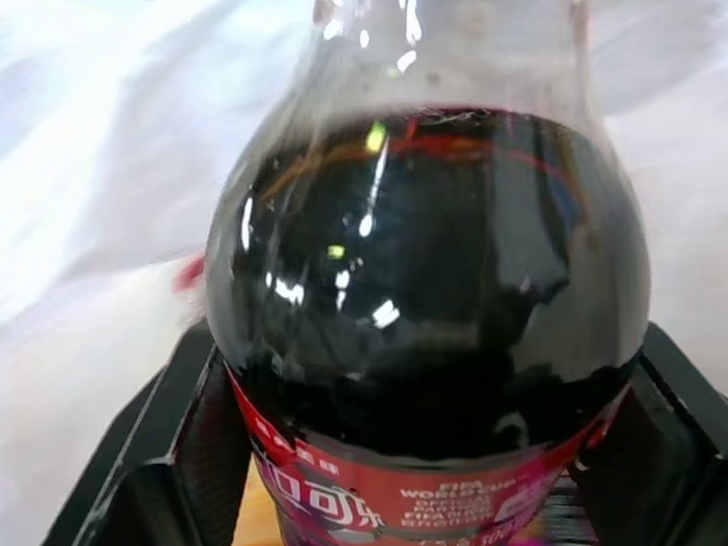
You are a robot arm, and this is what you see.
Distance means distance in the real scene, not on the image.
The segment joining the spot at pixel (288, 458) and the spot at pixel (340, 443) has a length of 0.4 inches.
From the lens, the spot at pixel (566, 464) is about 2.5 inches away.
The picture puts the spot at pixel (288, 458) at a depth of 2.4 inches.
From the spot at pixel (224, 422) to the spot at pixel (336, 528) it is 0.9 inches.
Measured from the camera, the spot at pixel (336, 528) is 2.6 inches away.
